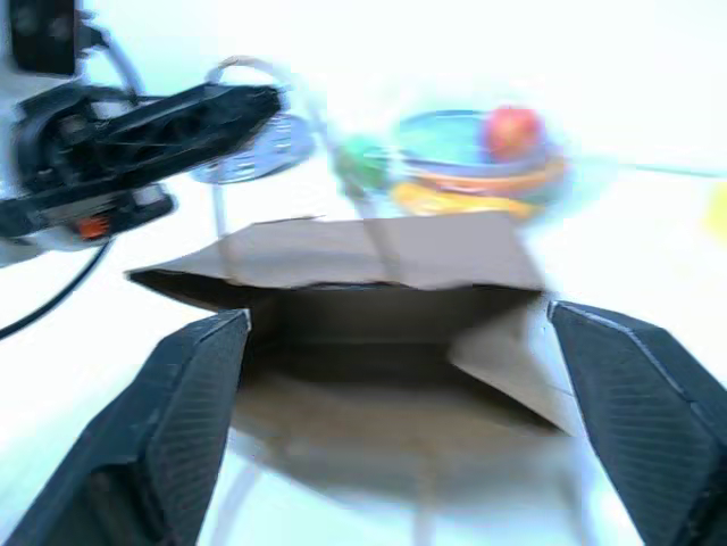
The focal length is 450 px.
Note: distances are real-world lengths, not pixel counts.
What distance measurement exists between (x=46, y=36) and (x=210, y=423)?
182 mm

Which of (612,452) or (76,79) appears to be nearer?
(612,452)

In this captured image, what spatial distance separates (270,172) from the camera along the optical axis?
627 millimetres

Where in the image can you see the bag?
(375, 256)

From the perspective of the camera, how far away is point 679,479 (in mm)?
63

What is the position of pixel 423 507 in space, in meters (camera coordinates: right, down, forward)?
(0.034, 0.123, 0.233)

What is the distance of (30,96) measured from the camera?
0.178m

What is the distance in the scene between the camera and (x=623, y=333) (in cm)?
7.6

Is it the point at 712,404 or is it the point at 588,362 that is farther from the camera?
the point at 588,362

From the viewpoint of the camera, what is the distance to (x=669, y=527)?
65mm

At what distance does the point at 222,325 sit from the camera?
87 millimetres

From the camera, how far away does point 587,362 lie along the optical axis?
0.088m

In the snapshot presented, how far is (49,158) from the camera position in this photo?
172mm

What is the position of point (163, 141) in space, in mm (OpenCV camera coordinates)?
(-73, -49, 169)

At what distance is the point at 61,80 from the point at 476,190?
367 millimetres
